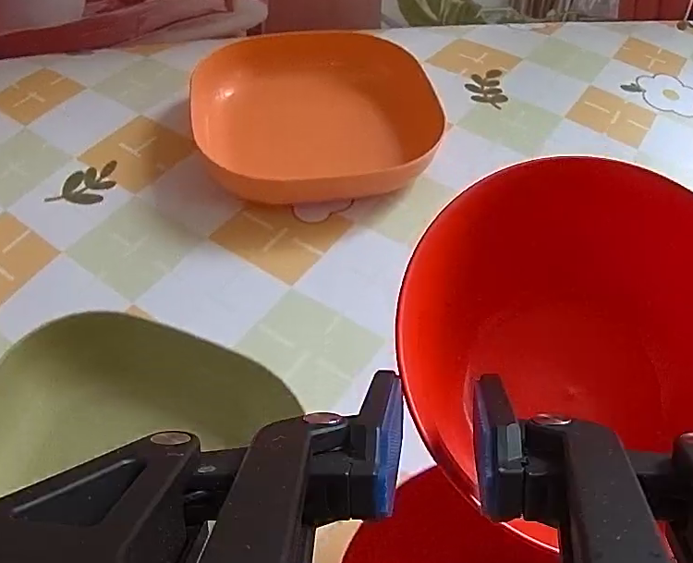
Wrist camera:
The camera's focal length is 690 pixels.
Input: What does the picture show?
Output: A gripper is at the rim of a tilted red bowl, with orange and green dishes nearby on a patterned tablecloth.
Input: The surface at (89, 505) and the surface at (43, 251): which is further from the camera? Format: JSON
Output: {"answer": "surface at (43, 251)"}
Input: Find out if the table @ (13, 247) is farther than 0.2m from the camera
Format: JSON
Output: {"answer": true}
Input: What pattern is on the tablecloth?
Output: Orange, green and white checks with leaves and flowers
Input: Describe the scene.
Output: A dark two-fingered gripper reaches over a table covered with a checked cloth, with its fingers on either side of a red bowl's rim. Another red item sits below the bowl, a green dish is at the left, and an empty orange dish with rounded corners sits farther back.
